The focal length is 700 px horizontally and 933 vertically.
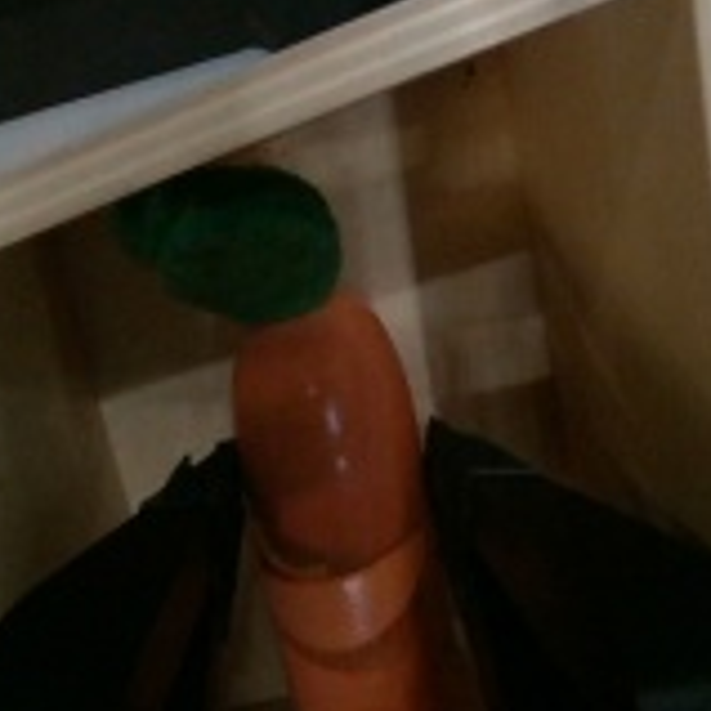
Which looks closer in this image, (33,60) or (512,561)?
(512,561)

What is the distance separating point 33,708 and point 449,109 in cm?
12.8

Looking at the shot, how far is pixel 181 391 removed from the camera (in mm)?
167

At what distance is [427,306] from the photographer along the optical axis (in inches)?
6.61

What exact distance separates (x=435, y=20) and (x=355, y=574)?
0.079 meters

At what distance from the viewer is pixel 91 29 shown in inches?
6.31

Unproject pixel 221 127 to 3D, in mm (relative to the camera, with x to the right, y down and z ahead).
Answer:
(-13, -17, 69)

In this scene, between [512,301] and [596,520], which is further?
[512,301]

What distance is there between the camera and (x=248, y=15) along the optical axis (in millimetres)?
162

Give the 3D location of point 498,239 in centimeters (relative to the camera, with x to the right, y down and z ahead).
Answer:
(3.3, -2.0, 16.7)

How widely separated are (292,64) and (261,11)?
0.333 ft

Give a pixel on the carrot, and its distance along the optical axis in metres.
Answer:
[333,529], 0.124 metres

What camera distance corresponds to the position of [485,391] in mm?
171

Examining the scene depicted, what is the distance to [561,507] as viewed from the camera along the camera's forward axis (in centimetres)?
10.5

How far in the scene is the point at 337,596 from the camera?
0.412 feet

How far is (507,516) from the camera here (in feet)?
0.348

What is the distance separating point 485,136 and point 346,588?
84 millimetres

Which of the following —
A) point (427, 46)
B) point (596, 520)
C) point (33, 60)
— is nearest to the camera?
point (427, 46)
